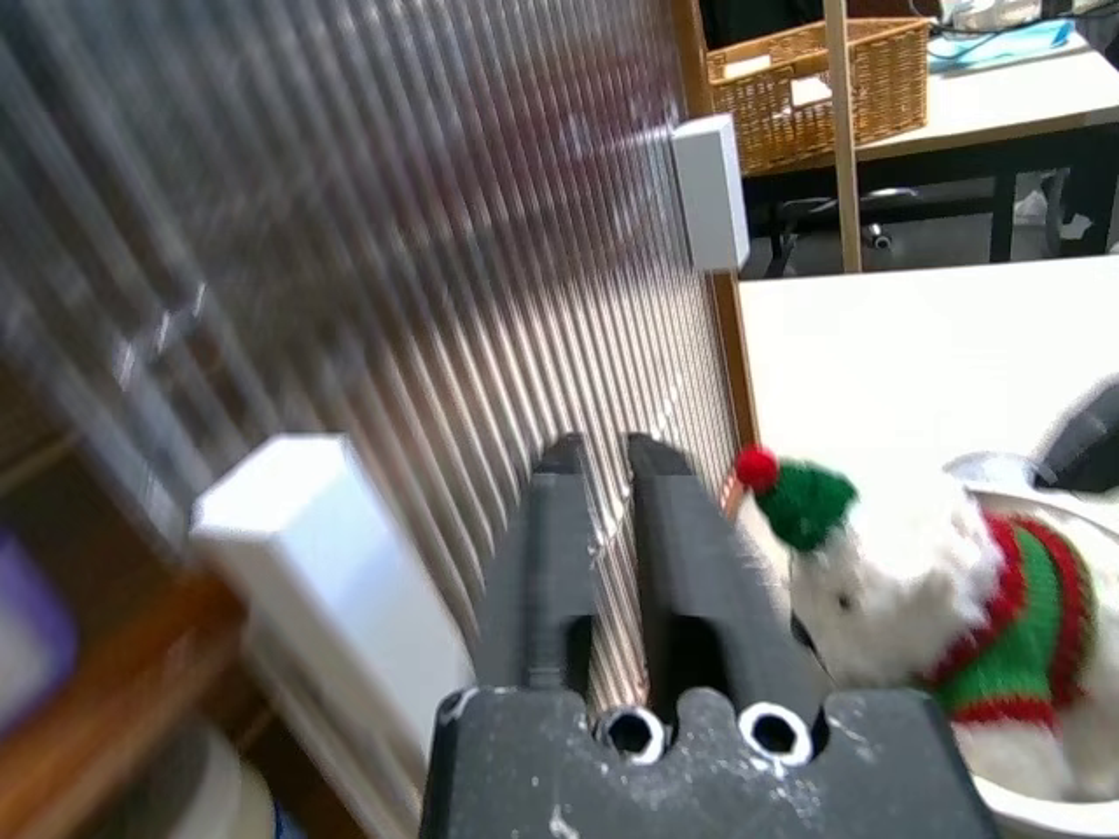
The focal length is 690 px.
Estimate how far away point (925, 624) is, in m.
0.200
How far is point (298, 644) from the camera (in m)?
0.117
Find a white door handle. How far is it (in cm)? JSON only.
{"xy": [334, 560], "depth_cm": 11.2}
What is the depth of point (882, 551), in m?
0.198
